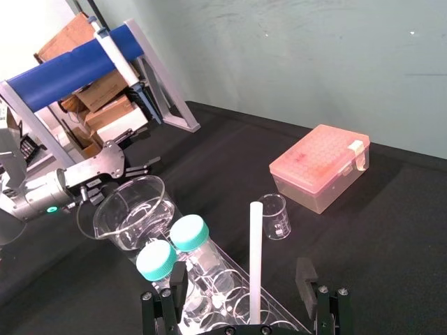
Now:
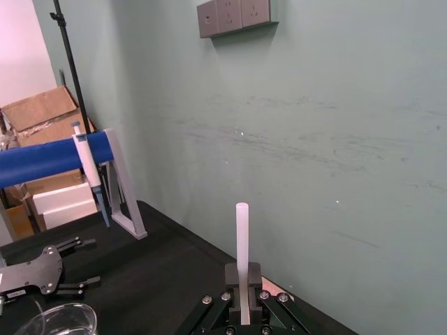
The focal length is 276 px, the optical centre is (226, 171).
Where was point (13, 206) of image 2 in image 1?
[87, 146]
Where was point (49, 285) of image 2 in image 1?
[117, 170]
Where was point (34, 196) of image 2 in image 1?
[98, 131]
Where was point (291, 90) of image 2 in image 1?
out of view
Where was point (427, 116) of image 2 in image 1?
out of view
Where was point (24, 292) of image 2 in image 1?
[100, 180]
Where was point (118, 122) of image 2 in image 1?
[145, 35]
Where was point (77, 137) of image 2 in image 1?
[99, 33]
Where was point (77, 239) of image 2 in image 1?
[129, 130]
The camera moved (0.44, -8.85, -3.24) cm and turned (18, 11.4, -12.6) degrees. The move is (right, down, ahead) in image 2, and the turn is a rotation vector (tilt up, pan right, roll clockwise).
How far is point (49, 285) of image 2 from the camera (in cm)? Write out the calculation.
In image 1: (117, 170)
Lens distortion: small
Corrected for the turn = (117, 170) rotated by (-18, -11.4, 12.6) degrees = (34, 229)
Disparity in y = 229 - 285 = -56 px
Pixels from centre = 229 - 171 = 58 px
Depth = (focal length * move down - pixels from centre * move ahead) / disparity = (276 * (-8.85) - 58 * (-3.24)) / (-56) = (-2442.6 - (-187.92)) / (-56) = -2254.68 / (-56) = 40.3 cm
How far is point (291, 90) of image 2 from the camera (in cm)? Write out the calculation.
In image 1: out of view, so can't triangulate
Depth: about 69.6 cm
